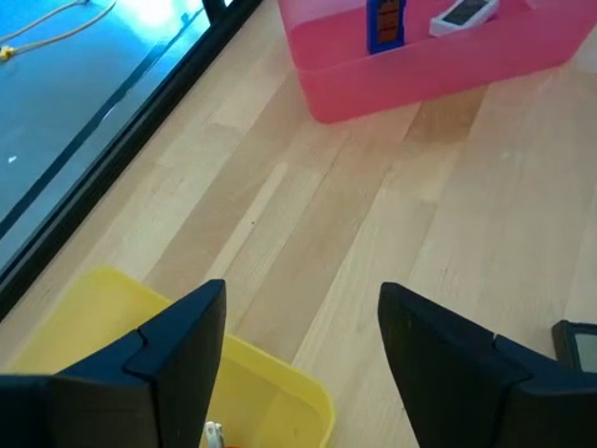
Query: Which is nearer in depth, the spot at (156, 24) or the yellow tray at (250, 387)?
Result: The yellow tray at (250, 387).
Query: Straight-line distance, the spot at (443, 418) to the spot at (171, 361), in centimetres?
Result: 5.1 cm.
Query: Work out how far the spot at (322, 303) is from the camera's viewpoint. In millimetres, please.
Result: 291 mm.
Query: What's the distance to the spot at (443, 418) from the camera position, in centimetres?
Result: 7.6 cm.
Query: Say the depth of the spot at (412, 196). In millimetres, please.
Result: 326 mm.
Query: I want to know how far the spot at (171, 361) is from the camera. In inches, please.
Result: 2.5 in.
